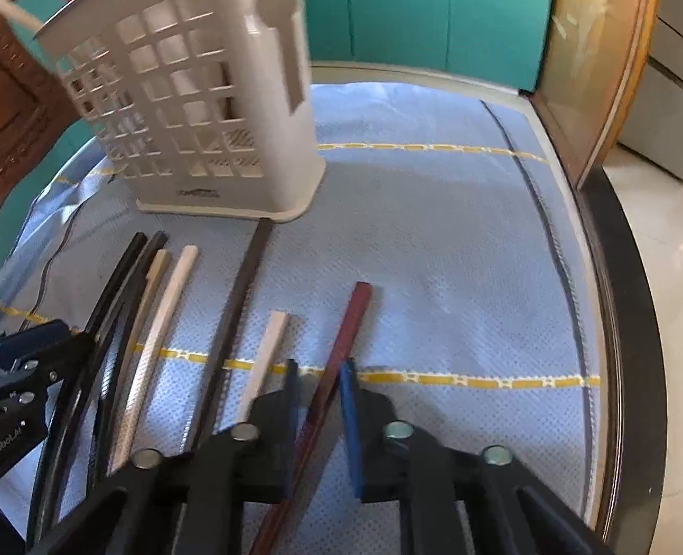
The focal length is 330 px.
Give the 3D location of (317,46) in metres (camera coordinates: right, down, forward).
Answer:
(-0.093, -1.083, 1.241)

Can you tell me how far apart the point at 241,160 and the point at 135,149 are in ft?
0.246

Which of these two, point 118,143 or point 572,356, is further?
point 118,143

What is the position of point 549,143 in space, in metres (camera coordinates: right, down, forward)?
(0.811, -0.520, 0.995)

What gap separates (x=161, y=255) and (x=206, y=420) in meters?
0.103

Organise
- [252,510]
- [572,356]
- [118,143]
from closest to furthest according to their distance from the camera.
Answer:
[252,510], [572,356], [118,143]

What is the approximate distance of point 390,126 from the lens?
229 millimetres

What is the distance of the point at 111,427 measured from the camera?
12.0 cm

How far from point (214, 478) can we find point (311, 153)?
18.0cm

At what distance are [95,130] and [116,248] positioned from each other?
0.083 metres

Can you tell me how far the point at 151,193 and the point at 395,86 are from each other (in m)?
0.228

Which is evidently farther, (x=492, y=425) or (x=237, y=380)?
(x=237, y=380)

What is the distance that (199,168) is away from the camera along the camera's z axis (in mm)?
164

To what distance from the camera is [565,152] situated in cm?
90.3

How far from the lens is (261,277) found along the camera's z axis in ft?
0.540

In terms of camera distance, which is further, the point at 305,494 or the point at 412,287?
the point at 412,287

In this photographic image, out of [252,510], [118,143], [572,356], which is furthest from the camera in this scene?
[118,143]

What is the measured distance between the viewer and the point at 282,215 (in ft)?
0.601

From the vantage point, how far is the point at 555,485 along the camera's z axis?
0.092 metres

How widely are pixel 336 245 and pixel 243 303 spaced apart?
57 millimetres

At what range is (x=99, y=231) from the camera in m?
0.193

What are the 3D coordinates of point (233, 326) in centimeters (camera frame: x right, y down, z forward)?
(-5.2, 2.3, 14.9)

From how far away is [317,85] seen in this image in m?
0.272
